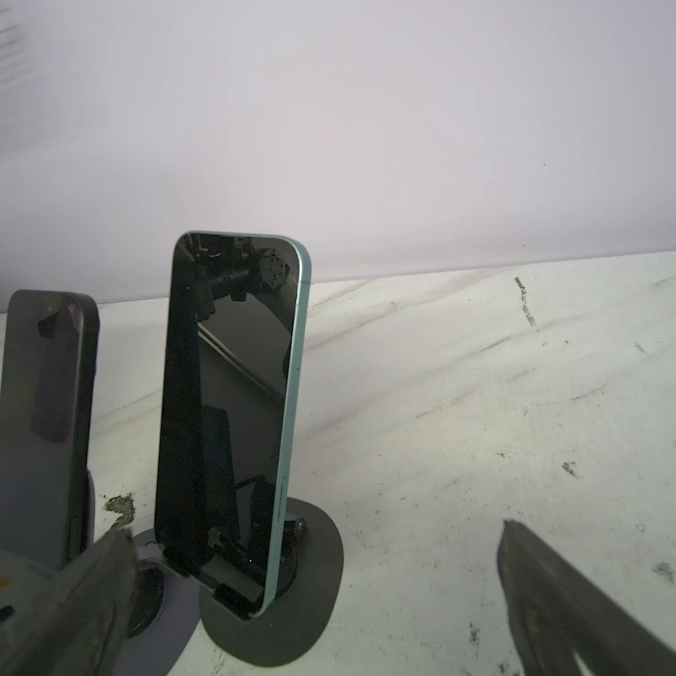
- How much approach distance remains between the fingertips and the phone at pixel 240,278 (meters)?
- I'd say 0.08m.
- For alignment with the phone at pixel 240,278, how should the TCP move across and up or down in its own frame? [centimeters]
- Move 3cm left and 4cm up.
